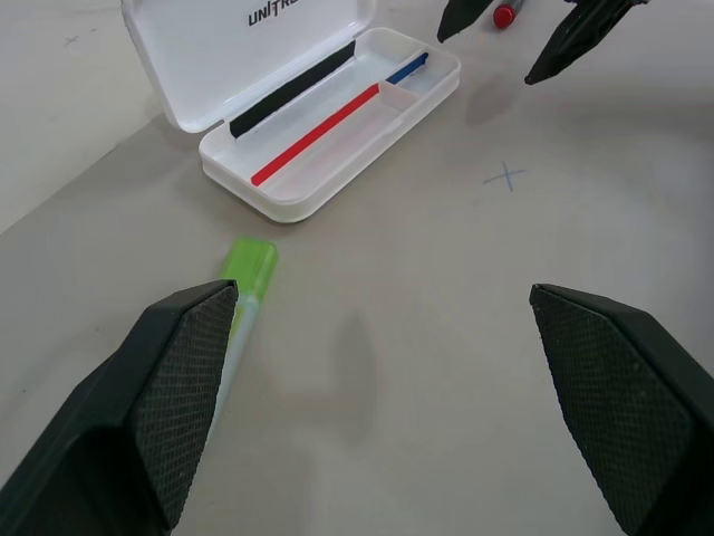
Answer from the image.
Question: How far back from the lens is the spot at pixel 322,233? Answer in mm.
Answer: I'd say 250 mm.

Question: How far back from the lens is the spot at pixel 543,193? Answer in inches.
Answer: 9.8 in, roughly.

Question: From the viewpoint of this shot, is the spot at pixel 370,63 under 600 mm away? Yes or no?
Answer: yes

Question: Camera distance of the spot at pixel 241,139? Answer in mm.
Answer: It's about 303 mm away.

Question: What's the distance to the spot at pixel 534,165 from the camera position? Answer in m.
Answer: Around 0.261 m.

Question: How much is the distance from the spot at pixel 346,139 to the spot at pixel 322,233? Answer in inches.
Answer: 3.3 in or so.

